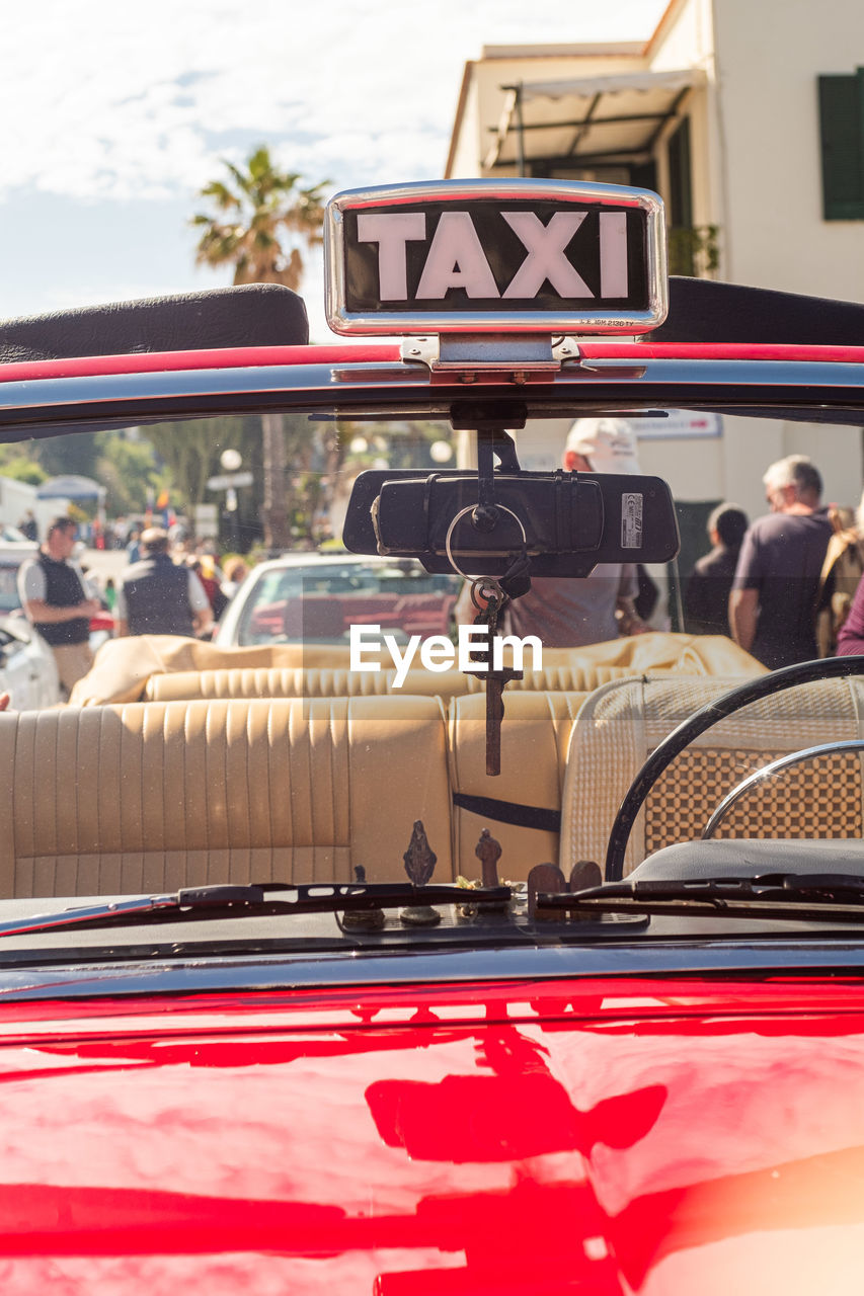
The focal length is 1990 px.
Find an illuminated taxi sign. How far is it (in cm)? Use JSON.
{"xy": [494, 258], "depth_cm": 160.6}
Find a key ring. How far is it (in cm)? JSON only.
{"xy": [456, 523], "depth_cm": 168.5}
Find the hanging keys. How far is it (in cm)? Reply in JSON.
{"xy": [490, 674], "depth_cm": 169.7}
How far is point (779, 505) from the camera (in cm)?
176.6
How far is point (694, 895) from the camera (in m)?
1.559
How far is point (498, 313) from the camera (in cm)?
160.5
